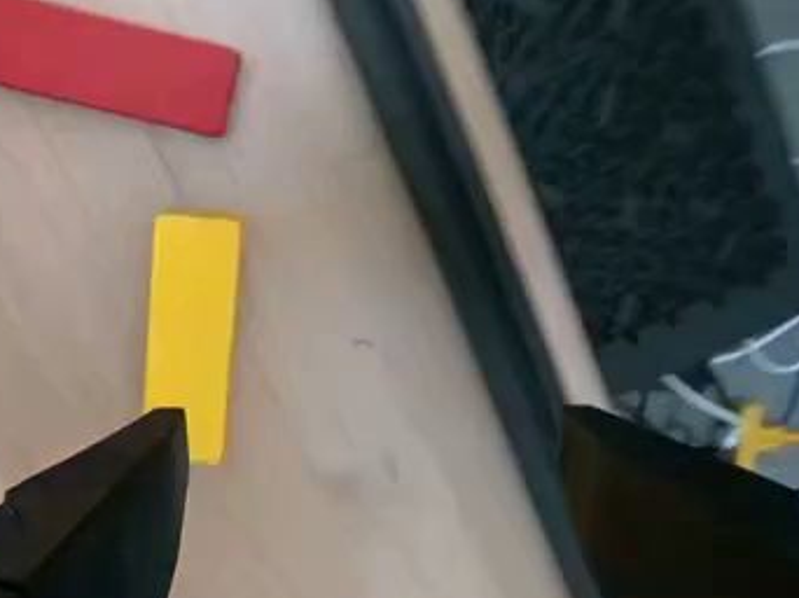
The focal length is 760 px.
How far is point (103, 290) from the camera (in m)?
0.24
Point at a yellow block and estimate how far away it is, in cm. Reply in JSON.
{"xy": [195, 330], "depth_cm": 22.9}
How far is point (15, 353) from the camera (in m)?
0.24
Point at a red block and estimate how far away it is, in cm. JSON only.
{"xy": [96, 59], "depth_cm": 21.1}
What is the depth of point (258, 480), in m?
0.26
